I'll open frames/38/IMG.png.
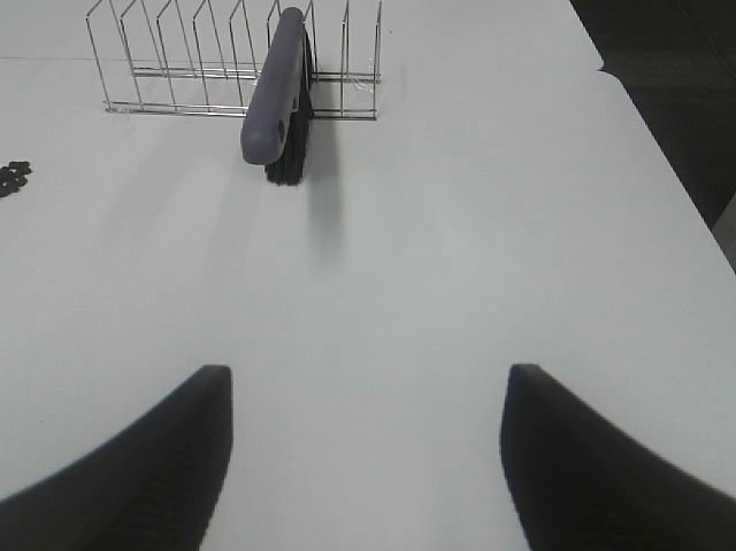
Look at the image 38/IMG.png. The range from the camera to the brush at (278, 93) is 432mm.
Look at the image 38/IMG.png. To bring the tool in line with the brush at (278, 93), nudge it left.
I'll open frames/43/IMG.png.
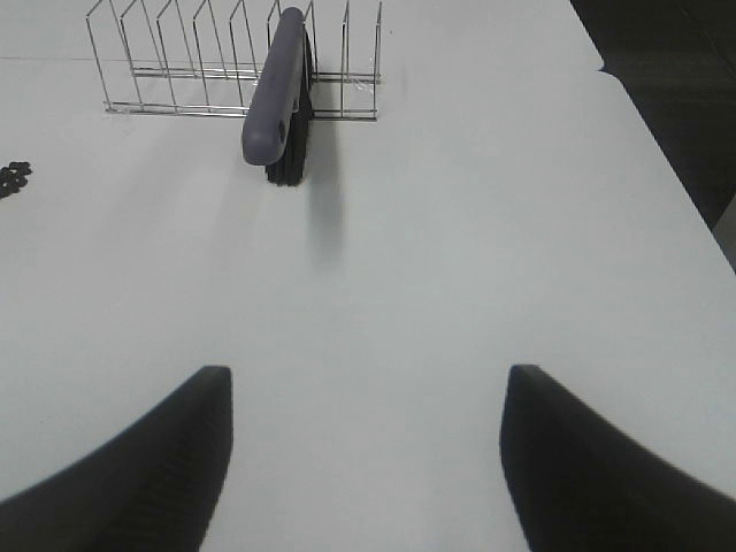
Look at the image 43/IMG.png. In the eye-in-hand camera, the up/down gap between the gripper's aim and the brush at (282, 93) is 32mm up.
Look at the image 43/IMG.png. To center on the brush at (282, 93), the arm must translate left.
